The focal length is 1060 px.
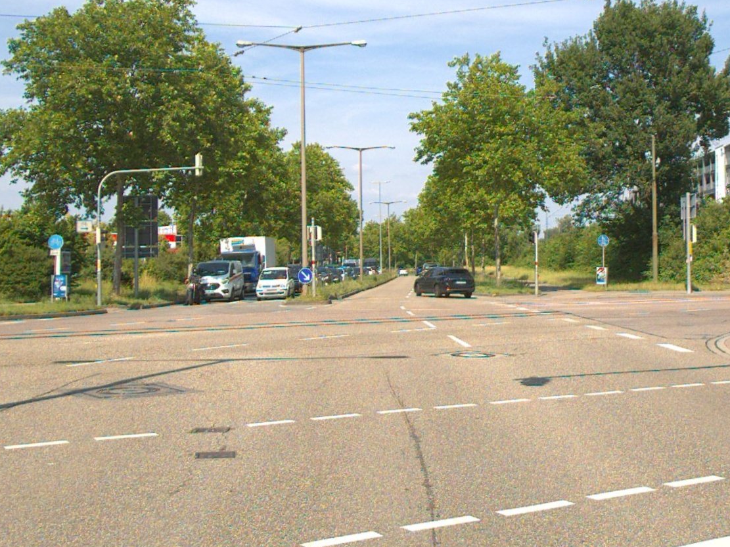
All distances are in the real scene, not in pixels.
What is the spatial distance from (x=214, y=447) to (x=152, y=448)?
483 mm

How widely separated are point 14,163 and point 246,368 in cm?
3362

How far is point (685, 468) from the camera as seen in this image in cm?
754

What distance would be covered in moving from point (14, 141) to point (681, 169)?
39465 mm

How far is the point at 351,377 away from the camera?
44.6 ft

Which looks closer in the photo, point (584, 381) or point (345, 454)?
point (345, 454)

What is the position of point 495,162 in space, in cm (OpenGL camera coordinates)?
(685, 559, -5553)

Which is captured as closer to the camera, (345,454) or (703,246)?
(345,454)

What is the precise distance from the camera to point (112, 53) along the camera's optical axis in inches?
1880

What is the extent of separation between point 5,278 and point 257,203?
936 inches

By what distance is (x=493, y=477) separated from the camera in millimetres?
7368

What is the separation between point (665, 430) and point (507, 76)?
51.1 meters

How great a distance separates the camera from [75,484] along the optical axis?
7.31m

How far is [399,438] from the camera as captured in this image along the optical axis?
29.7ft

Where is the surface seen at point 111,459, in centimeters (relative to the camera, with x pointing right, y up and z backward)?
(-192, -135, -828)

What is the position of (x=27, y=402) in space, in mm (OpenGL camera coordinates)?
(-3579, -1305, -11674)

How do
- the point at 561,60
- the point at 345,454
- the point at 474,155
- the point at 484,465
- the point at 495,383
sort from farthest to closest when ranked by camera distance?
1. the point at 561,60
2. the point at 474,155
3. the point at 495,383
4. the point at 345,454
5. the point at 484,465

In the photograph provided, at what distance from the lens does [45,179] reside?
47940 mm

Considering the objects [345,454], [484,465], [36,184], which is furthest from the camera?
[36,184]

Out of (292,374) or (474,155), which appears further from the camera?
(474,155)

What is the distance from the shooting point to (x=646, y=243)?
66.5 m

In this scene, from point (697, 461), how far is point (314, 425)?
138 inches

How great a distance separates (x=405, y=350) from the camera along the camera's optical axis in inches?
690
